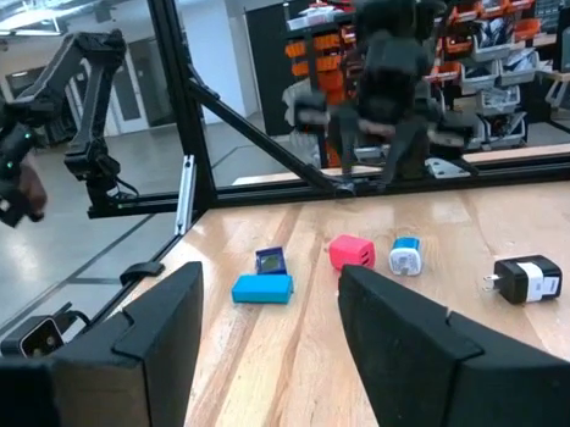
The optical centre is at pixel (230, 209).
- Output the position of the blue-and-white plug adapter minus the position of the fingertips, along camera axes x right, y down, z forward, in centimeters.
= (17.0, 3.0, 30.0)
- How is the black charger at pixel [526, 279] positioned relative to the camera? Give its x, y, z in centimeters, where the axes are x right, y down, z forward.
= (25.1, 6.0, 33.0)
